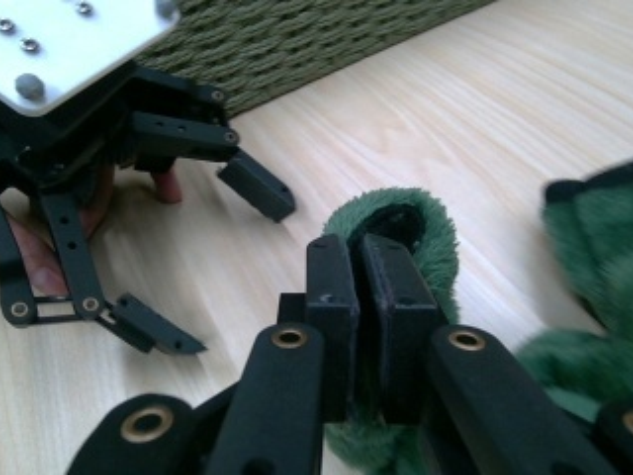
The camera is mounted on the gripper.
How far into the scene is pixel (22,452), counting from the camera? Report lengths in cm. Just the number. 17.7
Which is the closer of the two, pixel (408,307) or pixel (550,337)? pixel (408,307)
whats closer to the camera pixel (214,311) or pixel (91,125) pixel (91,125)
